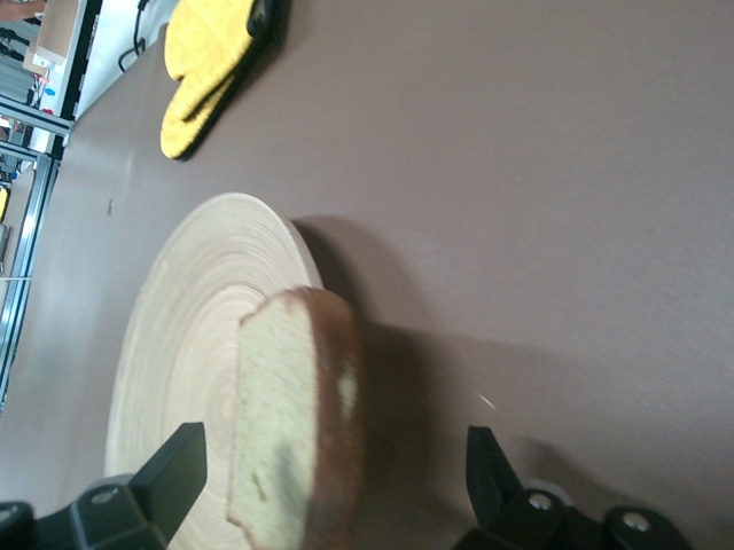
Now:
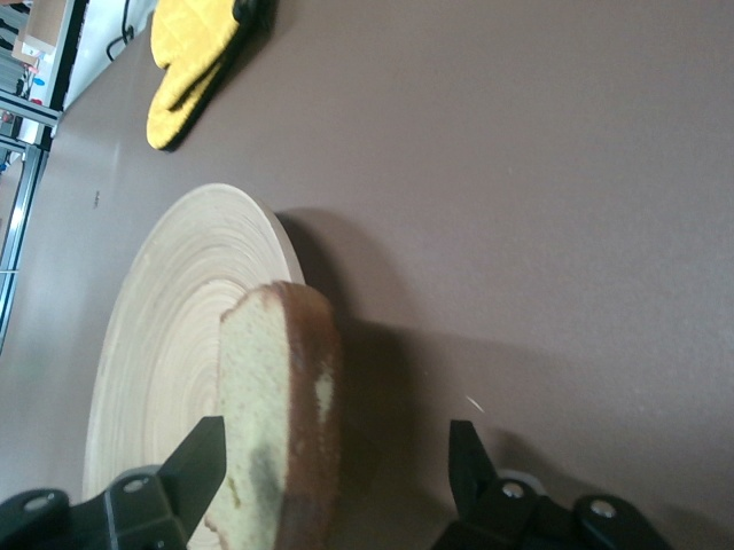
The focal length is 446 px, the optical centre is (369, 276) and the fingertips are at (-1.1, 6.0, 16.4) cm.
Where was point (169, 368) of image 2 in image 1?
[187, 371]
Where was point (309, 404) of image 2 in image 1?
[334, 401]
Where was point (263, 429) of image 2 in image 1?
[288, 425]
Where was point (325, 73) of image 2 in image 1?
[337, 86]
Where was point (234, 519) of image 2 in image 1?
[260, 512]
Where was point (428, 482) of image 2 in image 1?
[444, 484]
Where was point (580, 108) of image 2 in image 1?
[583, 120]
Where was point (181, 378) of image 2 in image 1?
[199, 381]
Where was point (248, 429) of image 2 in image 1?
[272, 426]
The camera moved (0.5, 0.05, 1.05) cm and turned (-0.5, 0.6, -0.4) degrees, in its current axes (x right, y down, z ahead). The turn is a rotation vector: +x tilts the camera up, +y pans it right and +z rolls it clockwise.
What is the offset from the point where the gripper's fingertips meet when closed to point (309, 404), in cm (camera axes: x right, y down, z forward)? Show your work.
Match in image 1: (334, 401)
Lens distortion: small
Corrected for the turn = (334, 401) rotated by (0.5, -0.6, 0.4) degrees = (329, 397)
Disparity in x = 329 - 309 = 20 px
Pixels from centre = 329 - 369 = -40 px
Depth = (focal length * move right - pixels from centre * move ahead) / disparity = (446 * 0.5 - (-40) * 1.05) / 20 = (223 - (-42)) / 20 = 265 / 20 = 13.2 cm
Right of the camera = (x - centre x) * depth / focal length = (309 - 369) * 13.2 / 446 = -1.8 cm
Down from the camera = (y - centre y) * depth / focal length = (404 - 276) * 13.2 / 446 = 3.8 cm
Offset = (right, down, depth) - fingertips = (-1.8, 3.8, 13.2) - (-1.1, 6.0, 16.4) = (-0.7, -2.2, -3.2) cm
Between the fingers? no
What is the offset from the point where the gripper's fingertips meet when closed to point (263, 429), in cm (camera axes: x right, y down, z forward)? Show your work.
Match in image 1: (288, 425)
Lens distortion: small
Corrected for the turn = (288, 425) rotated by (0.5, -0.6, 0.4) degrees = (282, 420)
Disparity in x = 282 - 263 = 19 px
Pixels from centre = 282 - 369 = -87 px
Depth = (focal length * move right - pixels from centre * move ahead) / disparity = (446 * 0.5 - (-87) * 1.05) / 19 = (223 - (-91.35)) / 19 = 314.35 / 19 = 16.5 cm
Right of the camera = (x - centre x) * depth / focal length = (263 - 369) * 16.5 / 446 = -3.9 cm
Down from the camera = (y - centre y) * depth / focal length = (429 - 276) * 16.5 / 446 = 5.7 cm
Offset = (right, down, depth) - fingertips = (-3.9, 5.7, 16.5) - (-1.1, 6.0, 16.4) = (-2.8, -0.3, 0.1) cm
Between the fingers? maybe
